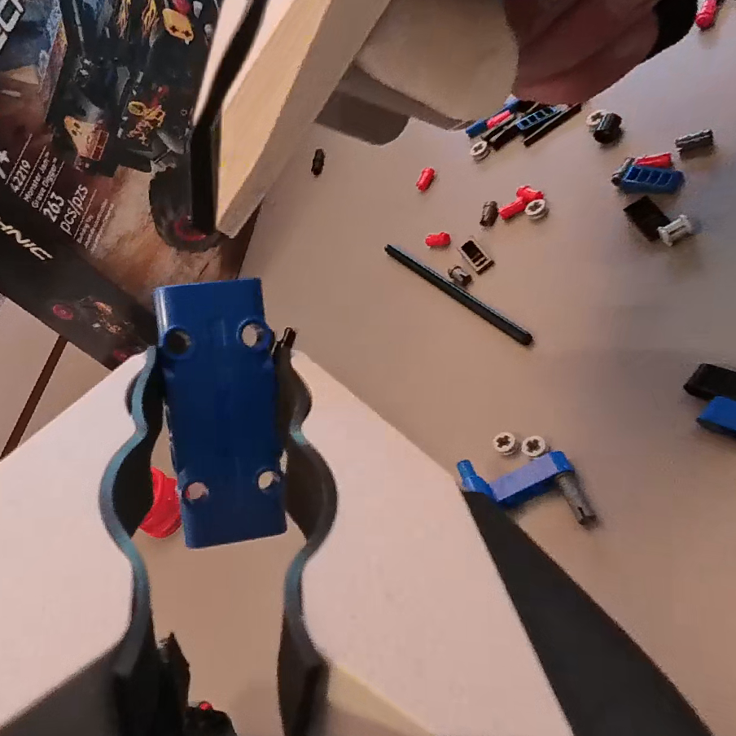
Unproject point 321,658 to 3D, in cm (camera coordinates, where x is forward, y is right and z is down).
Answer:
(6.8, -0.6, 3.1)

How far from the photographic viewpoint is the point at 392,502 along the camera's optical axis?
94 mm

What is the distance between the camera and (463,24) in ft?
0.530

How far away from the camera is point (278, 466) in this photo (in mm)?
139

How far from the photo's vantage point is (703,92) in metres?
0.278

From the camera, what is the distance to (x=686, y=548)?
0.195 metres

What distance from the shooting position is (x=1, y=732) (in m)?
0.053

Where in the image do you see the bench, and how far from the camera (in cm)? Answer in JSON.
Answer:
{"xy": [707, 619], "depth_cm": 18.4}

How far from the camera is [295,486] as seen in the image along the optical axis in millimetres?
105

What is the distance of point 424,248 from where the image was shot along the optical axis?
311 millimetres
